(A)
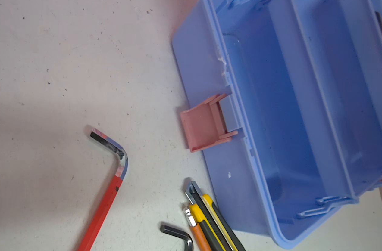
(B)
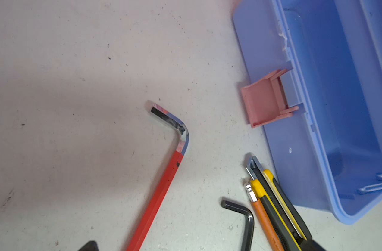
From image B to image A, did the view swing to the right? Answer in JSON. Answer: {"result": "yes"}
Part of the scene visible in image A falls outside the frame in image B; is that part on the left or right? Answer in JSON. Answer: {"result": "right"}
